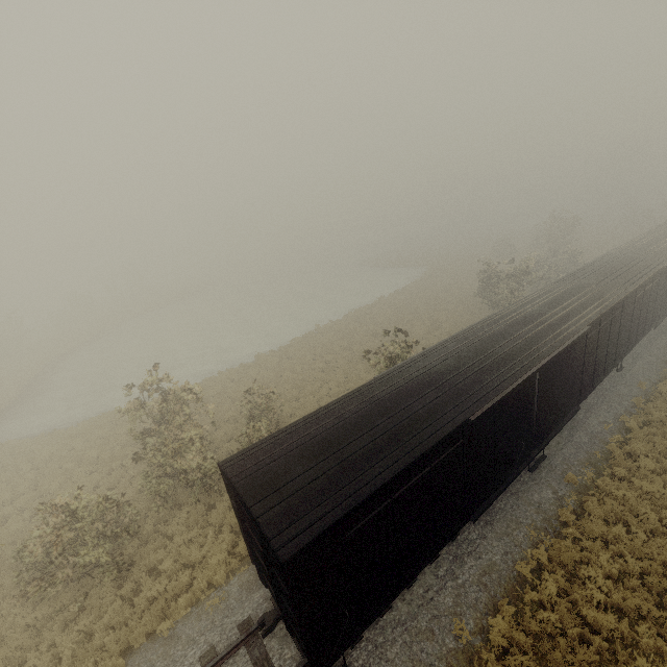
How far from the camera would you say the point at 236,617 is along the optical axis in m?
9.49

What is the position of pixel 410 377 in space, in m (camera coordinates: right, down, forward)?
(2.41, 1.39, 10.50)

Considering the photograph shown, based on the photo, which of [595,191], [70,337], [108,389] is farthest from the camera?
[595,191]

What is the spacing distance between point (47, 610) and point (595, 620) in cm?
1611

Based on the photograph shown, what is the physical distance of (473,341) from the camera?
12234 mm

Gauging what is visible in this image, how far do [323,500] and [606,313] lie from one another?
45.2ft

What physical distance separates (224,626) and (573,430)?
1479cm

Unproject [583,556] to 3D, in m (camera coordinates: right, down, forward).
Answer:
(7.52, 6.70, 10.05)

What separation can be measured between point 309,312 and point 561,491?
3292 centimetres

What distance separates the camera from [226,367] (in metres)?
28.6

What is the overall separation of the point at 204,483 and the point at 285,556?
396 inches

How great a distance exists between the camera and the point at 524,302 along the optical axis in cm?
1548

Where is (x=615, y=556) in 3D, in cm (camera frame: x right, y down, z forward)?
(849, 670, 1005)

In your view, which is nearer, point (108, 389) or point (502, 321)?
point (502, 321)

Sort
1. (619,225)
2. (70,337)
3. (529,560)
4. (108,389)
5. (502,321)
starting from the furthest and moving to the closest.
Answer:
(619,225) → (70,337) → (108,389) → (502,321) → (529,560)

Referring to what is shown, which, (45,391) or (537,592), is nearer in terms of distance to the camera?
(537,592)

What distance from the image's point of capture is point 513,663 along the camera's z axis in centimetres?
774

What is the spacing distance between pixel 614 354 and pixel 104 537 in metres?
22.2

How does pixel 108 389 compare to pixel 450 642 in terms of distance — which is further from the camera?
pixel 108 389

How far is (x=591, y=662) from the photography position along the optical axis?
7949mm
